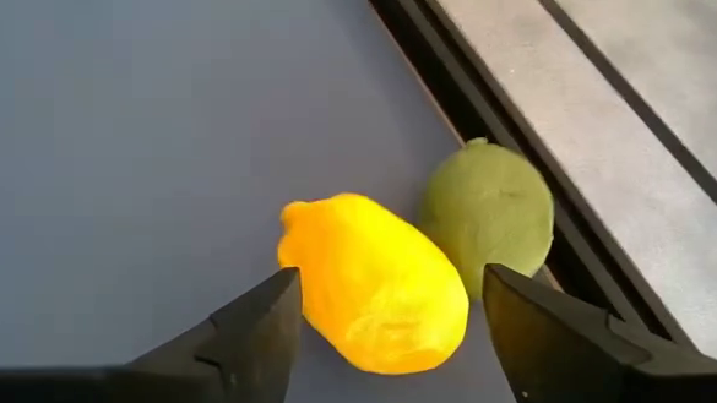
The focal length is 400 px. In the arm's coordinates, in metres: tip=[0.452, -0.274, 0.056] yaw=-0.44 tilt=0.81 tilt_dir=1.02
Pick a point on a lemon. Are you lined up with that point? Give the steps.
Lemon: at (375, 284)
Spot straight below the gripper: (380, 295)
Error right in the image ~ -0.001 m
Error up in the image ~ 0.003 m
Image right, in the arm's axes = (cos(yaw), sin(yaw)) = (cos(-0.44), sin(-0.44)) = (0.905, -0.426)
Image up, in the arm's axes = (-sin(yaw), cos(yaw)) = (0.426, 0.905)
Move = error right * image right + error up * image up = -0.001 * (0.905, -0.426) + 0.003 * (0.426, 0.905) = (0.000, 0.003) m
Target = tip + move = (0.452, -0.274) + (0.000, 0.003) = (0.452, -0.271) m
Distance to move = sqrt(0.000**2 + 0.003**2) = 0.003 m
Lined up (within 0.02 m)? 0.003 < 0.02, so yes
